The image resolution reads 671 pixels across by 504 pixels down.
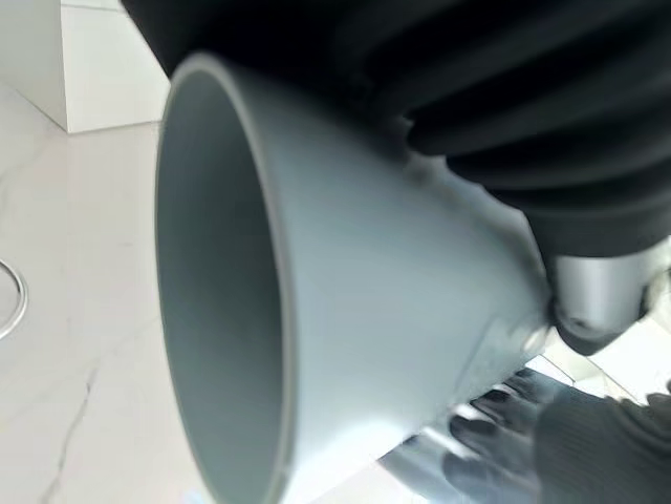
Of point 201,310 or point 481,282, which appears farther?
point 201,310

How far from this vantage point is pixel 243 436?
96 millimetres

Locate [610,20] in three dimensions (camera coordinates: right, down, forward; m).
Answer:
(0.035, -0.033, 0.042)

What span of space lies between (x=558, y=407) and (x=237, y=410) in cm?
11.2

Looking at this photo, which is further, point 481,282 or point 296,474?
point 481,282

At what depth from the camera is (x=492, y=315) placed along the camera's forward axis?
8.6 cm

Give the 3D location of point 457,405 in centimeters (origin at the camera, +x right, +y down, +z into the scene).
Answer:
(3.1, 3.7, 9.0)

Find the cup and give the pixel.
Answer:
[346,306]

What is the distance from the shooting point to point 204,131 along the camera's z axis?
0.286ft

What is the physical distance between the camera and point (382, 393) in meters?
0.068

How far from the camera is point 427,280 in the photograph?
0.232 ft

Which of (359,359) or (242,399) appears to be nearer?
(359,359)

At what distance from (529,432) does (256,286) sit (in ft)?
0.361

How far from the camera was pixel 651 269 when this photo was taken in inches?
3.14

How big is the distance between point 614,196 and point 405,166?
38 millimetres

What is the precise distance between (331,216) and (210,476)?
7.7 centimetres

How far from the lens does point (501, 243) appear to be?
86mm

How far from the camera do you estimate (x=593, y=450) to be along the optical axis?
104 millimetres
